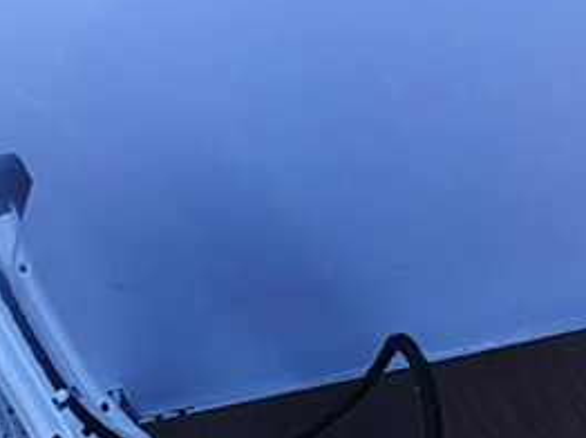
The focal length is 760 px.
Query: Camera-to-spot at (403, 108) range (centimeters)? Leave out the unit.
Result: 79.1
Query: Camera-to-spot at (316, 280) range (centimeters)? Leave out the unit.
Result: 86.9
Query: Camera-to-spot at (446, 258) range (centimeters)? Leave out the unit.
Result: 87.6
Query: Camera-to-spot at (497, 130) range (centimeters)? Leave out the unit.
Result: 81.3
Query: Camera-to-spot at (99, 70) range (centimeters)? Leave out the unit.
Result: 74.0
Query: Camera-to-spot at (372, 258) range (centimeters)? Leave out the unit.
Result: 86.6
Query: Say how far the spot at (446, 258) is from the spot at (372, 258). Measure in centimeters. Leave out the unit.
Result: 8.9
